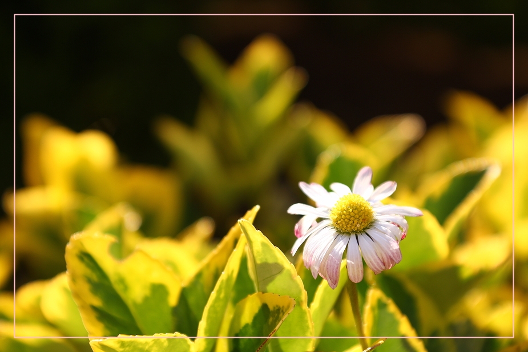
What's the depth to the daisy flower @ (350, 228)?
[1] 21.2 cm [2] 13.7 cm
2

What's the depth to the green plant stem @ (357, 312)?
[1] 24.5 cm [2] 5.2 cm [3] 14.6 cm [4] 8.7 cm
3

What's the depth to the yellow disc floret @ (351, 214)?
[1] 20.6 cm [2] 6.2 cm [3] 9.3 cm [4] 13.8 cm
4

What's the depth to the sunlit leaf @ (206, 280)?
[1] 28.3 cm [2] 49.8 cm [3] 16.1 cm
3

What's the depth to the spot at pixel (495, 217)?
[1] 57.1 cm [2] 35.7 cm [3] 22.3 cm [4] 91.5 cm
3

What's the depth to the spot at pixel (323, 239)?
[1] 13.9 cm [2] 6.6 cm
1

